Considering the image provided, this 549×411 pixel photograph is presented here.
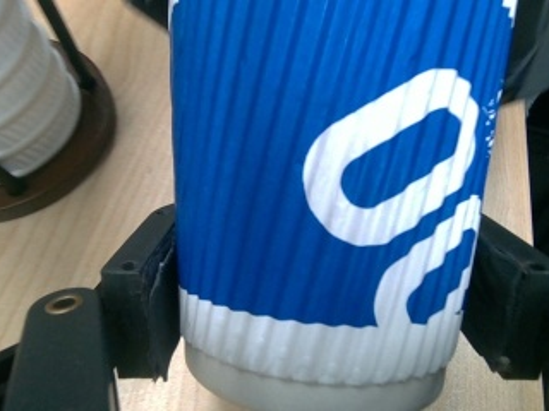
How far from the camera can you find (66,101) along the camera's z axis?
0.546ft

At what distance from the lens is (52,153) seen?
0.549 feet

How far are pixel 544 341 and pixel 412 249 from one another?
3.0 centimetres

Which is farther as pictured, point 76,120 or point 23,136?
point 76,120

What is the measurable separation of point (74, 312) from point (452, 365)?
5.68 inches

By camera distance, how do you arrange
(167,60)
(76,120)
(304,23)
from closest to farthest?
(304,23), (76,120), (167,60)

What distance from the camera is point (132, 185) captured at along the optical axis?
0.585 ft

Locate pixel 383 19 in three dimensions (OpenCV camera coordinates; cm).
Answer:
(1.4, -2.4, 4.7)

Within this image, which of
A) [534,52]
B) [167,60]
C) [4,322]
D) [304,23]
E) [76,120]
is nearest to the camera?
[304,23]

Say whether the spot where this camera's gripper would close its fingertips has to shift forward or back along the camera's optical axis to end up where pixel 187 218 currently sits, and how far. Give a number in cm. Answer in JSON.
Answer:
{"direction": "back", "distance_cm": 5.0}

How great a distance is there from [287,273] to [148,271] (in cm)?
2.8

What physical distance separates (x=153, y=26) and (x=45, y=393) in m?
0.227

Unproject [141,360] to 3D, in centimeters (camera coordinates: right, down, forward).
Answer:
(-2.4, 2.9, 6.8)

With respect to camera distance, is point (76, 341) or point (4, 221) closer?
point (76, 341)

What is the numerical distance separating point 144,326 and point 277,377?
0.025 meters

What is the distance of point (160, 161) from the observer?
0.185 m

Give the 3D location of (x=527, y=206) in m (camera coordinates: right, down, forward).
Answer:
(0.124, 0.000, 0.182)

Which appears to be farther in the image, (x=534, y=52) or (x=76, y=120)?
(x=76, y=120)

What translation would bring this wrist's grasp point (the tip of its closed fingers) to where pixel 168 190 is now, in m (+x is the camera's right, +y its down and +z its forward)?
(-0.061, -0.013, 0.066)

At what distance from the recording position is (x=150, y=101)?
0.657ft

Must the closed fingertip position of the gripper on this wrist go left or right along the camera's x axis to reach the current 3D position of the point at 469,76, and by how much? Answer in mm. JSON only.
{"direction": "right", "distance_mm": 17}

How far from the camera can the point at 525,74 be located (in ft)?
0.253

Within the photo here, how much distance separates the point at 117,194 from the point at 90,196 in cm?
1.3

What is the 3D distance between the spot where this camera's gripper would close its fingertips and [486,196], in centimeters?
11.8

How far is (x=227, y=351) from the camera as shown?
61mm

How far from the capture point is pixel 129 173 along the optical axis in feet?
0.594

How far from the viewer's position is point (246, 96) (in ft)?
0.162
